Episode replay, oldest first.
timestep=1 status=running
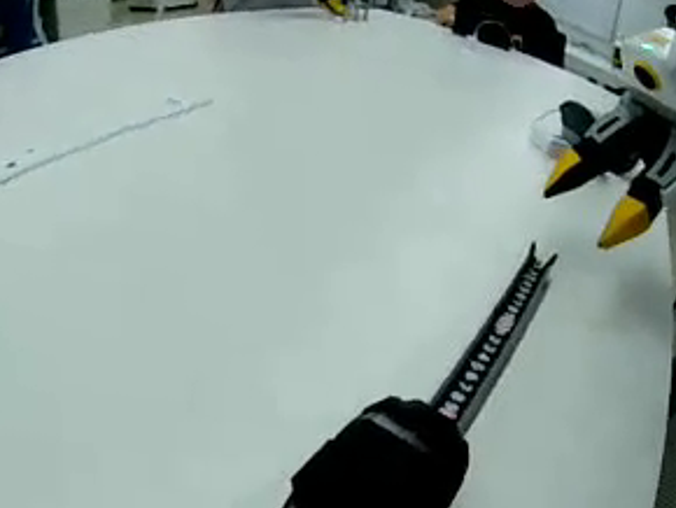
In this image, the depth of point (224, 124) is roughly 56.2 centimeters.
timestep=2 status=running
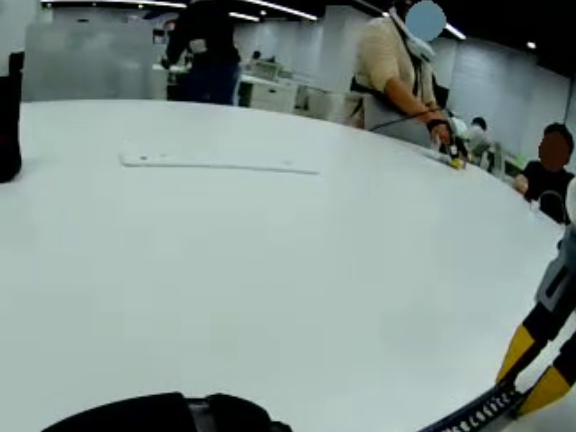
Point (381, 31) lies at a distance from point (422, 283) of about 137.9 centimeters.
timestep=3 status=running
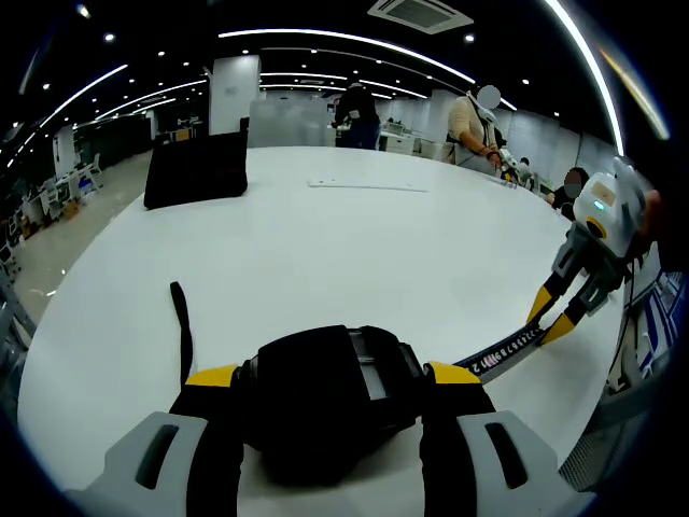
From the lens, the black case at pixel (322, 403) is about 6.4 centimeters away.
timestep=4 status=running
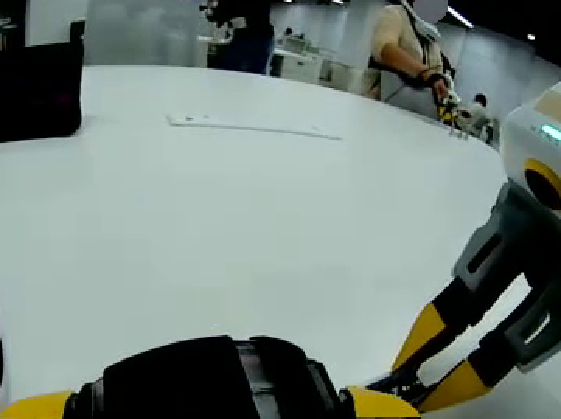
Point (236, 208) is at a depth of 30.6 centimeters.
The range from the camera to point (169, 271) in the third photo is 21.3 centimeters.
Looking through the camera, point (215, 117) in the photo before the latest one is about 364.8 centimeters away.
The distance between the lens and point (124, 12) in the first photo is 454.0 centimeters.
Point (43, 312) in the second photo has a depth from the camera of 18.9 centimeters.
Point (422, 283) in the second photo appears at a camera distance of 37.2 centimeters.
